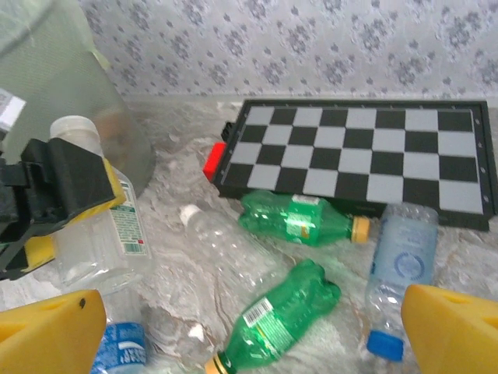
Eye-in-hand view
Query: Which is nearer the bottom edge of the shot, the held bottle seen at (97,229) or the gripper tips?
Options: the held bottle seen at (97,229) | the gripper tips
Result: the gripper tips
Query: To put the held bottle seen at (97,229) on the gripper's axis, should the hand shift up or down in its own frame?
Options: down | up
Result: down
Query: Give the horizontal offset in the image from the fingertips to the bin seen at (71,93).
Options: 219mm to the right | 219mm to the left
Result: 219mm to the left
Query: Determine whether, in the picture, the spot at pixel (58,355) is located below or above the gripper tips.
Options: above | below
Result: below
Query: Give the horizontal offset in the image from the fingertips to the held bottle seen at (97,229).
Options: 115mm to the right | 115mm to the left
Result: 115mm to the left
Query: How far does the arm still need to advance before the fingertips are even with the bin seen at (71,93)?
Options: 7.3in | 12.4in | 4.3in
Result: 12.4in
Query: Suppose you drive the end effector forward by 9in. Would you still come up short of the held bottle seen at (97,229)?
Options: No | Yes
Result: No
